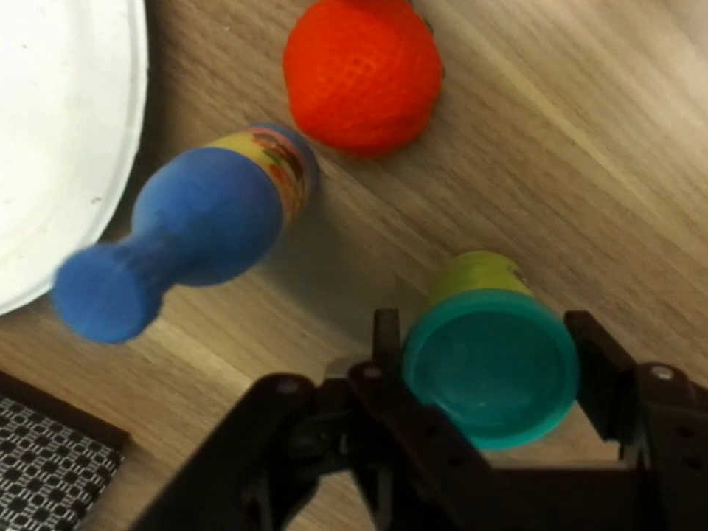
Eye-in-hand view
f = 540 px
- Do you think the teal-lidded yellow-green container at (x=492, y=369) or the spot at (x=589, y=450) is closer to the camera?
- the teal-lidded yellow-green container at (x=492, y=369)
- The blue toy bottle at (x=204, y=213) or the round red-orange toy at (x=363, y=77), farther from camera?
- the round red-orange toy
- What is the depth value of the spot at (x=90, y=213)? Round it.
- 18 cm
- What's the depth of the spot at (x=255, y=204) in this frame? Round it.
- 13 cm
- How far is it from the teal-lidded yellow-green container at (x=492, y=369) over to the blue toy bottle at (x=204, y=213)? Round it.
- 9 cm
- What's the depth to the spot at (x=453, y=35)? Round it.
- 17 cm
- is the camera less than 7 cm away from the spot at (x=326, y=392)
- nope
